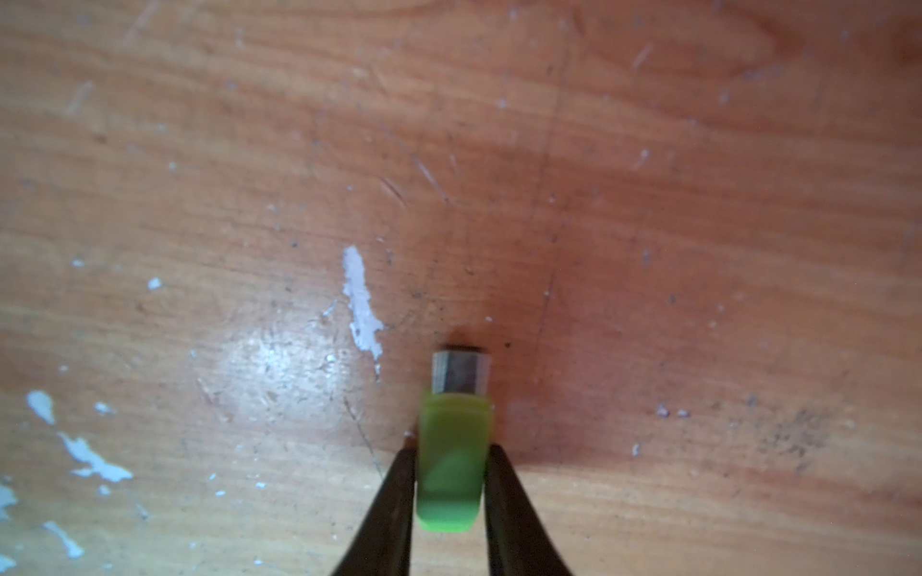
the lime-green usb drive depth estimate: 8.3 centimetres.
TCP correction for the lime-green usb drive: Right 0.1 centimetres, up 2.2 centimetres.
